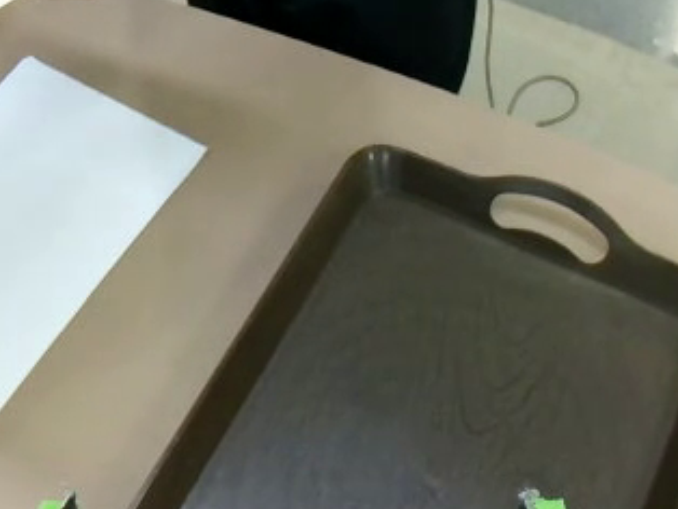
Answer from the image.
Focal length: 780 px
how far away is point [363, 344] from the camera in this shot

49.4 cm

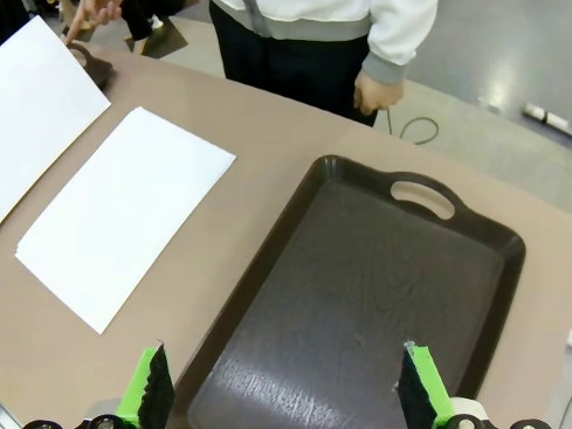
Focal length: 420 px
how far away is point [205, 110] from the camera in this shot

63.6 cm

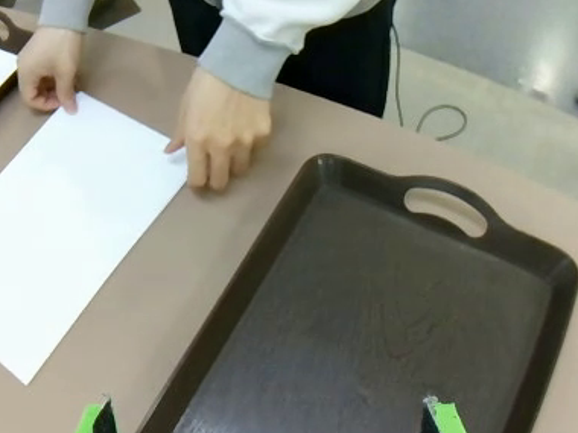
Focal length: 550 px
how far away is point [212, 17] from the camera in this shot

76.0 cm

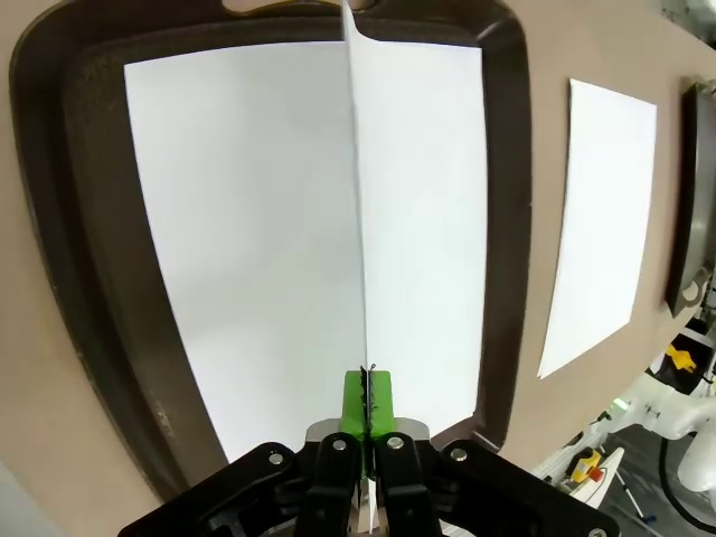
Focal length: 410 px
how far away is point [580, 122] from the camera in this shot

30.6 cm

